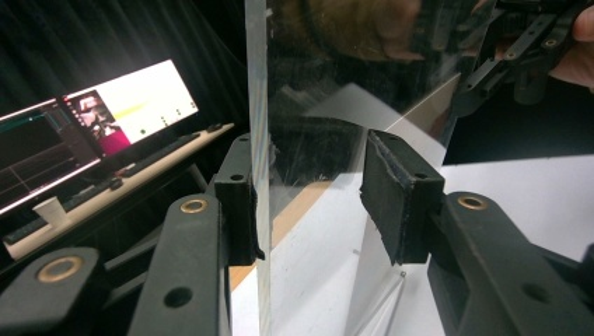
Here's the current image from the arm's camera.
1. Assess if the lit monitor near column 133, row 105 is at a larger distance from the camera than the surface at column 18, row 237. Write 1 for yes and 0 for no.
1
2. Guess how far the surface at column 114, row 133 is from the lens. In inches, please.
around 63.4 in
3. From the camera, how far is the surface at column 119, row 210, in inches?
around 42.8 in
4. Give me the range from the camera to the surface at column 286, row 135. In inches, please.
around 3.5 in
